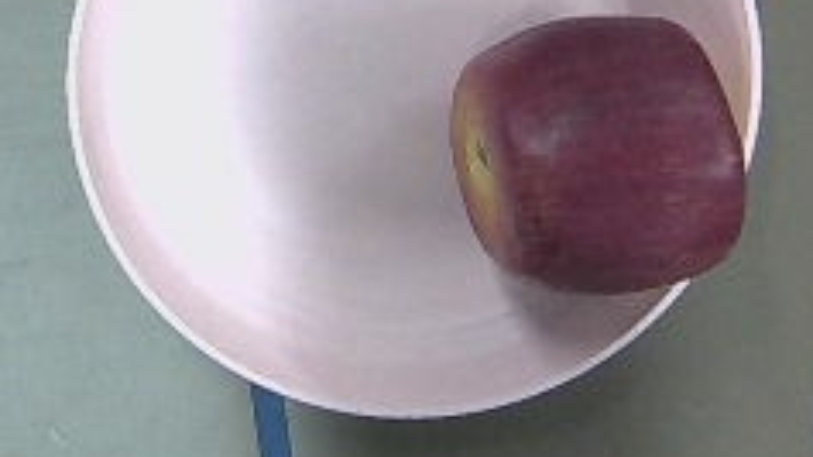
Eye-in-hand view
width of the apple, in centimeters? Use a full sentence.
For the apple, the width is 7.9 centimeters.

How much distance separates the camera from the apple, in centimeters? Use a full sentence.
The depth of the apple is 40.8 centimeters.

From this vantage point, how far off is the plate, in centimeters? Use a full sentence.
In camera coordinates, the plate has a depth of 47.9 centimeters.

